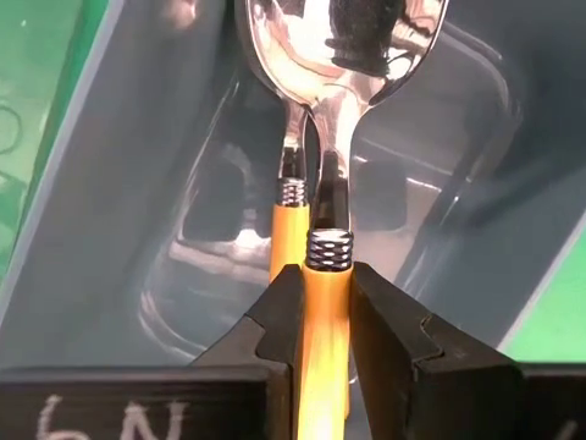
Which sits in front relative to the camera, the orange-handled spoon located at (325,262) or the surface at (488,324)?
orange-handled spoon located at (325,262)
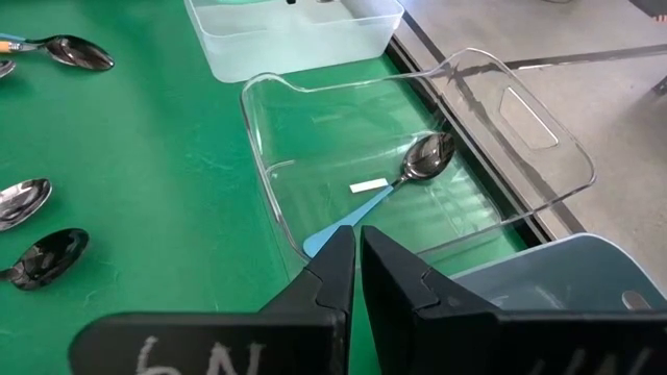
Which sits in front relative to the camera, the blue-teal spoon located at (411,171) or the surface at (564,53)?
blue-teal spoon located at (411,171)
